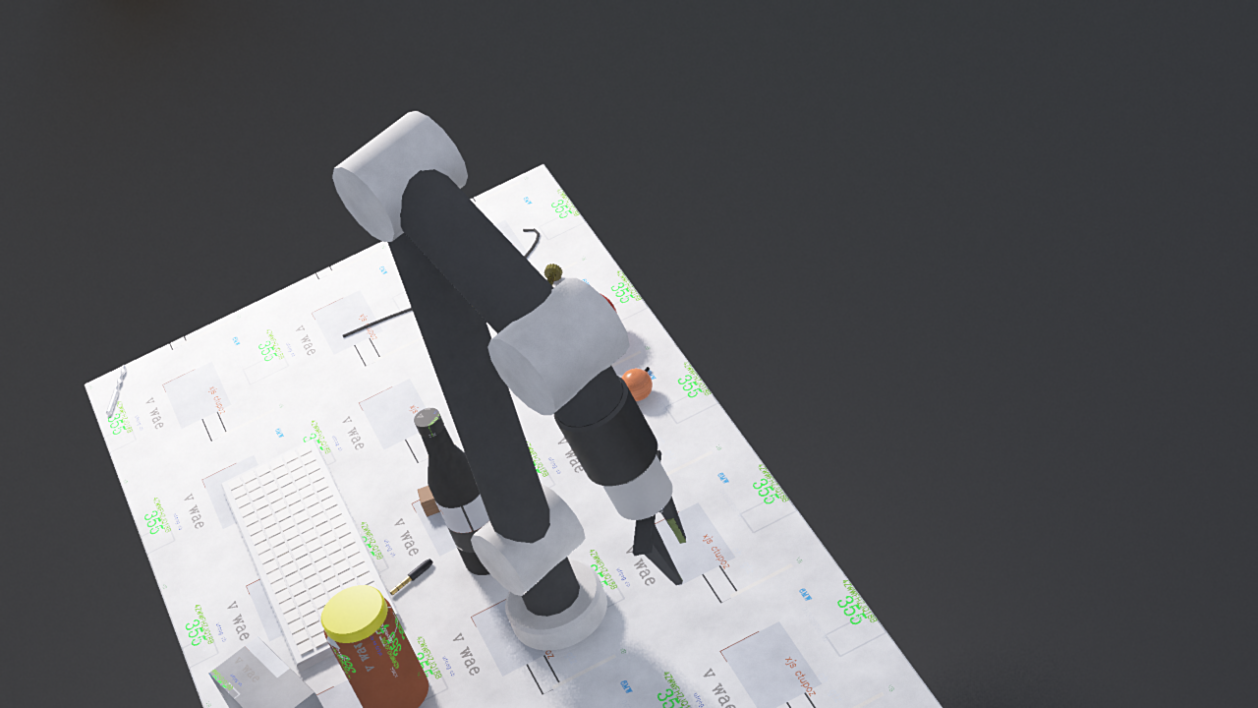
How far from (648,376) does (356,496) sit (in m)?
0.388

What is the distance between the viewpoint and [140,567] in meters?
4.244

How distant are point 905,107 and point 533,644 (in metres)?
2.296

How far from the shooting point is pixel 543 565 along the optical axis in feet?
8.277

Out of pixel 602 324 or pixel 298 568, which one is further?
pixel 298 568

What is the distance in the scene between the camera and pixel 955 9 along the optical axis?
4842 millimetres

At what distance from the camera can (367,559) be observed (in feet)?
9.072

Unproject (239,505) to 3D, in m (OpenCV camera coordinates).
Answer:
(-0.481, 0.188, 2.891)

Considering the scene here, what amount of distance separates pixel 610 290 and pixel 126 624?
151.5cm

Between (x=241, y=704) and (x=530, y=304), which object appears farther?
(x=241, y=704)

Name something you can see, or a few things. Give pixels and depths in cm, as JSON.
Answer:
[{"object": "ball", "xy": [638, 383], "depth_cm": 283.6}, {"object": "bolt", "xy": [552, 272], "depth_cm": 306.7}]

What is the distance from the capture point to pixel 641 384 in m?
2.837

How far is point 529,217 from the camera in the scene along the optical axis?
3195 mm

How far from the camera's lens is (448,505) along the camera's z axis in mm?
2639

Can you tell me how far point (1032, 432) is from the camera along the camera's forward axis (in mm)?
3901

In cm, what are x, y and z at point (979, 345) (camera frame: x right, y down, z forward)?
(61.2, -1.5, 408.7)

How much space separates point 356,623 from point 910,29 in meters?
2.674

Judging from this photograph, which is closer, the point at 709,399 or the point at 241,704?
the point at 241,704
